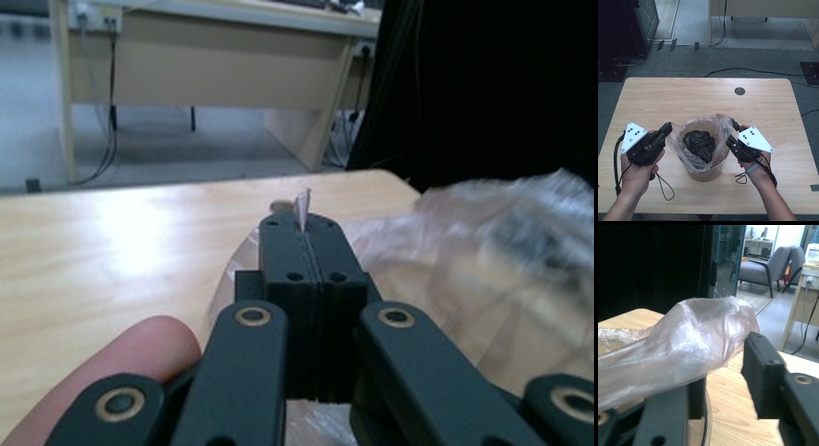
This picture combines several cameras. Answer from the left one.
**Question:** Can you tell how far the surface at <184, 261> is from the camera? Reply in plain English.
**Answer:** Estimated at 0.44 meters.

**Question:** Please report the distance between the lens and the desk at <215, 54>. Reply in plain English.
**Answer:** Somewhere near 1.60 meters.

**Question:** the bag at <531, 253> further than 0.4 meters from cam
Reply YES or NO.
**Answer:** NO

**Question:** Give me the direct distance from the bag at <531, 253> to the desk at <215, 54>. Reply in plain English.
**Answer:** ~1.60 meters

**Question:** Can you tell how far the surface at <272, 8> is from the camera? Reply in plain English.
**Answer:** Close to 1.60 meters.

